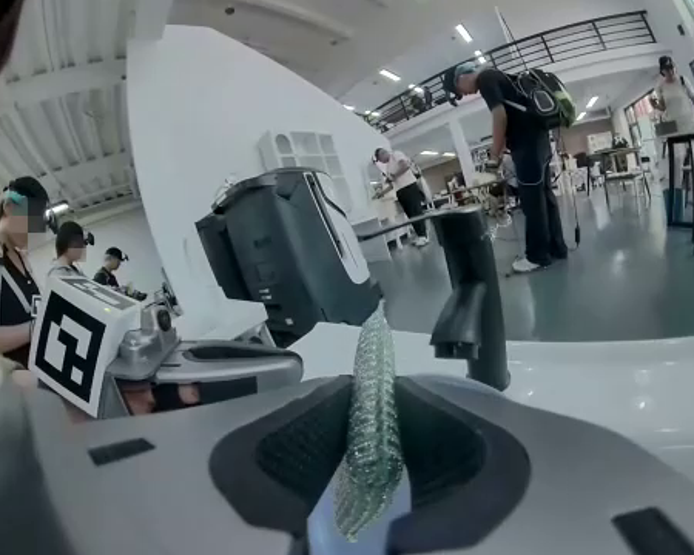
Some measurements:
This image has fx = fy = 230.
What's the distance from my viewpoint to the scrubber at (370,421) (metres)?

0.085 m from the camera.

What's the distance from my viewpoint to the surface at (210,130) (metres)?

1.861 m from the camera.

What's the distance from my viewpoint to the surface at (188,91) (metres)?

1.651 m from the camera.

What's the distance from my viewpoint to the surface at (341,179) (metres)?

2.828 m from the camera.

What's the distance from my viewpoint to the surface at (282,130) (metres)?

2.250 m from the camera.

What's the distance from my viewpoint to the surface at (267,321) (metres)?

1.342 m from the camera.

